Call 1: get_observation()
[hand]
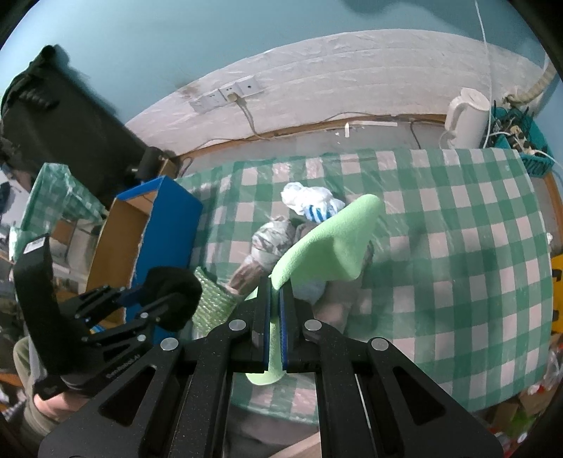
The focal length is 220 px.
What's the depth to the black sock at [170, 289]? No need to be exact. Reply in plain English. The black sock at [170, 289] sits 18 cm from the camera.
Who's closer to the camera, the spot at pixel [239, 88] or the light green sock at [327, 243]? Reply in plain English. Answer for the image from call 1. The spot at pixel [239, 88] and the light green sock at [327, 243] differ in depth, and the closer of them is the light green sock at [327, 243].
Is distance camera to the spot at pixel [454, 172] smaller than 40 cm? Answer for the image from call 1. yes
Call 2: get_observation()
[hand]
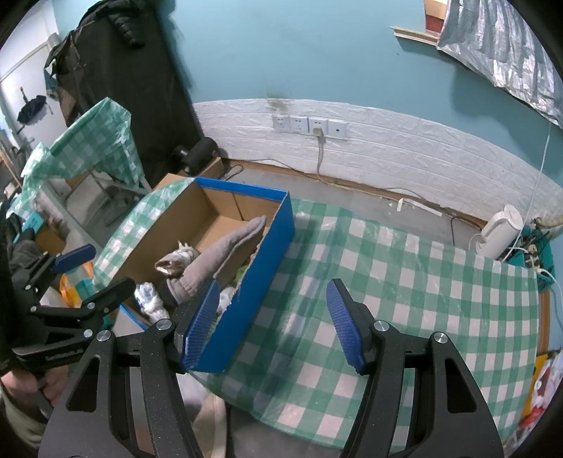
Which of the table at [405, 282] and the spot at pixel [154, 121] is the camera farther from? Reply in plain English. Of the pair the table at [405, 282] and the spot at pixel [154, 121], the one farther out is the spot at pixel [154, 121].
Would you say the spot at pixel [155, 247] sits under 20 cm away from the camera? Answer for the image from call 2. no
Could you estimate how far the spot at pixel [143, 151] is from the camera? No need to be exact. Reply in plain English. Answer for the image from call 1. The depth of the spot at pixel [143, 151] is 110 cm.
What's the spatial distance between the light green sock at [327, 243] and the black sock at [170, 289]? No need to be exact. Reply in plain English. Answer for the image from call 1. The estimated distance from the black sock at [170, 289] to the light green sock at [327, 243] is 15 cm.
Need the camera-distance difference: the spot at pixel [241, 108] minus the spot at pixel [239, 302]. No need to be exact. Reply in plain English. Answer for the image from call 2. Seen from the camera, the spot at pixel [241, 108] lies further off than the spot at pixel [239, 302] by about 65 cm.
